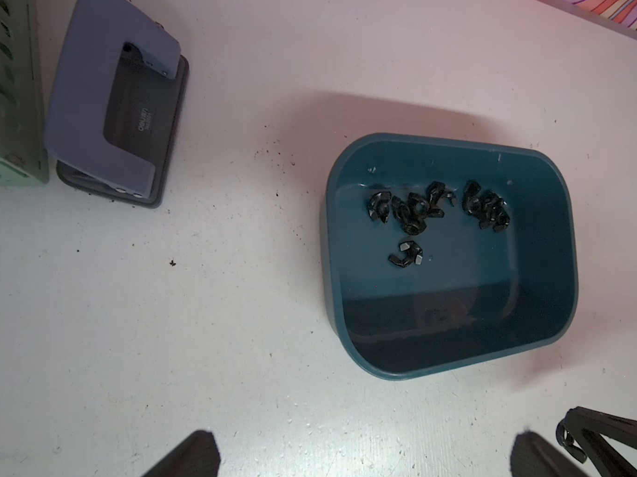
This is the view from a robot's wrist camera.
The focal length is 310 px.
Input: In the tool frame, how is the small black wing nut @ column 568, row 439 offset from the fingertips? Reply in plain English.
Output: Shift 7.9 inches right, 7.2 inches down and 5.5 inches forward.
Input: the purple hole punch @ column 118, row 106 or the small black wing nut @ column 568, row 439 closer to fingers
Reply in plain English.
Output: Should be the purple hole punch.
